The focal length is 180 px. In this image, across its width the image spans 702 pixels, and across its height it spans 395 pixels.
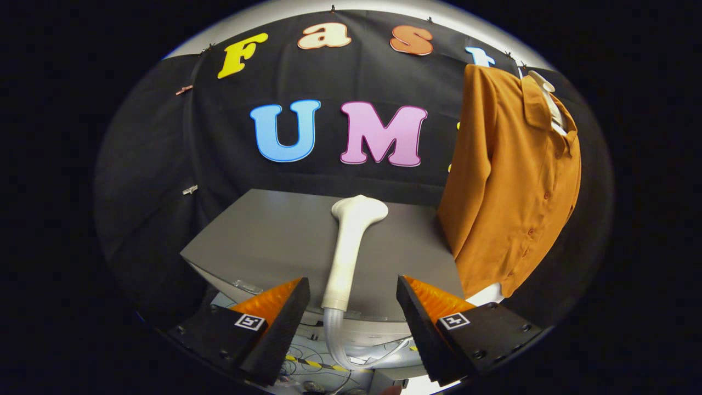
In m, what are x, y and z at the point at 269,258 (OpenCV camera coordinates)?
(-0.141, 0.102, 0.260)

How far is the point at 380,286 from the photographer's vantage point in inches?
9.01

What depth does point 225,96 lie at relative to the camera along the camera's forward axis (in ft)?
1.579

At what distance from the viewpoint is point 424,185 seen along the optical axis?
32.63 inches

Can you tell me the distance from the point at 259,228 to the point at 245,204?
118 mm

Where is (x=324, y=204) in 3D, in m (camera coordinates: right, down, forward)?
(-0.070, -0.001, 0.405)

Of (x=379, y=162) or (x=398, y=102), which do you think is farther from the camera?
(x=379, y=162)

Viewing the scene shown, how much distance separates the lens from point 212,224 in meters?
0.309

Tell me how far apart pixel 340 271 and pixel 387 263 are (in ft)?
0.278

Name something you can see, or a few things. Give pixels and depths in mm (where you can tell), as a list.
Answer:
- hanger [549,92]
- orange shirt [509,180]
- grey table [264,242]: 291 mm

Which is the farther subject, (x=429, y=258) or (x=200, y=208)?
(x=200, y=208)

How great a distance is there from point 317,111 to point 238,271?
658mm

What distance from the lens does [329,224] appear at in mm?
348

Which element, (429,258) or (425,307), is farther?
(429,258)

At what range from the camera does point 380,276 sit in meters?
0.245

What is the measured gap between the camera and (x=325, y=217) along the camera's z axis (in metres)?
0.365

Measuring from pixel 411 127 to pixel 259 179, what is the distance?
28.42 inches

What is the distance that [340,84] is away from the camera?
0.539m
